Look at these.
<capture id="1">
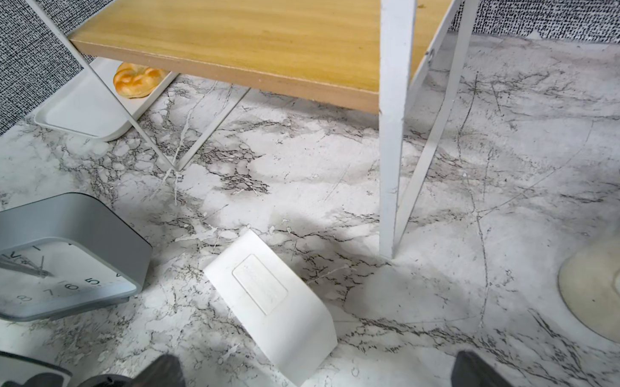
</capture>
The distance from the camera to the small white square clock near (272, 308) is 164 mm.
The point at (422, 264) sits 246 mm from the camera.
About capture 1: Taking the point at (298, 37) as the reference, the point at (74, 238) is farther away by 48 mm.
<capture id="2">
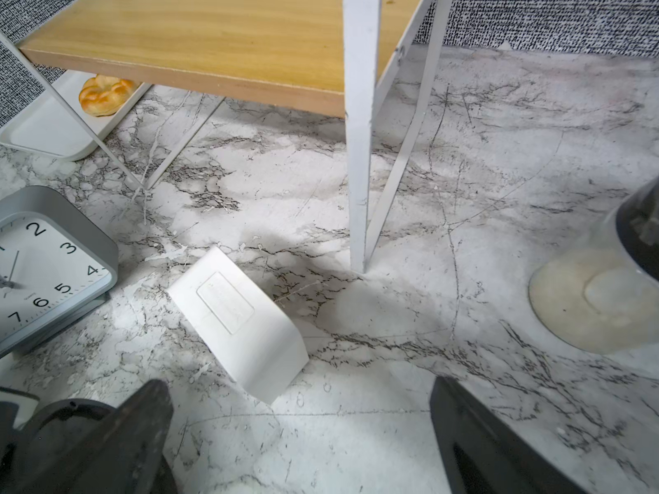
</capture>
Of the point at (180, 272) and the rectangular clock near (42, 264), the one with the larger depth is the point at (180, 272).
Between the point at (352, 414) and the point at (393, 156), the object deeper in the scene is the point at (393, 156).
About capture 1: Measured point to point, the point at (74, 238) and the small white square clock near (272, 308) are 172 mm apart.
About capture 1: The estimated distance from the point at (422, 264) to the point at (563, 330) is 103 mm.
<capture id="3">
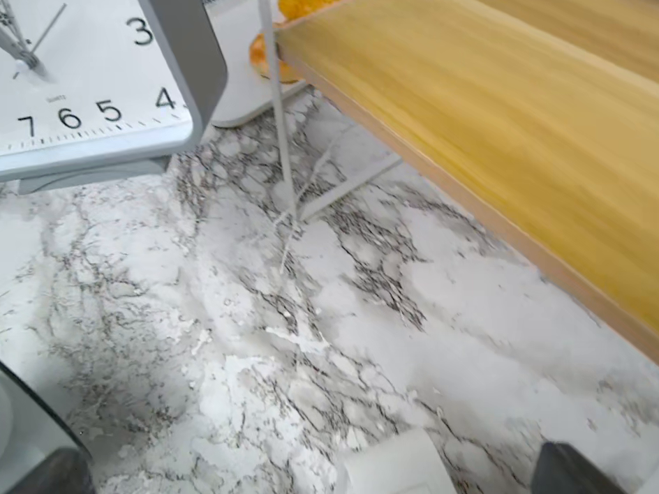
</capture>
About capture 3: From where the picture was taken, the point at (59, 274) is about 395 mm away.
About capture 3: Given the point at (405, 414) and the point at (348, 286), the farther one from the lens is the point at (348, 286).
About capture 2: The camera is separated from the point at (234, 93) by 138 mm.
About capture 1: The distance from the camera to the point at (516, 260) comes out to 230 mm.
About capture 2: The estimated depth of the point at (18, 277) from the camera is 196 mm.
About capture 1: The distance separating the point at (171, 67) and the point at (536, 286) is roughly 312 mm.
